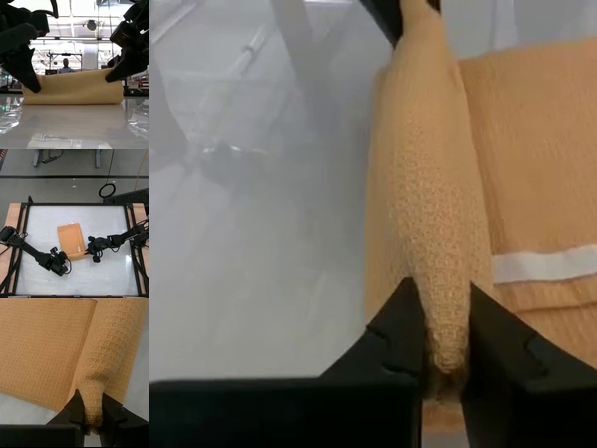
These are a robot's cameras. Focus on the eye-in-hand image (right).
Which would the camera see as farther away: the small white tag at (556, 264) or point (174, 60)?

point (174, 60)

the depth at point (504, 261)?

15.7 cm

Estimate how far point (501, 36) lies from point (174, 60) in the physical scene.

22.1 cm

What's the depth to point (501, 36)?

24.2 cm

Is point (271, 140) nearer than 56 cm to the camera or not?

yep

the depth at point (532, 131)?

19.4 cm

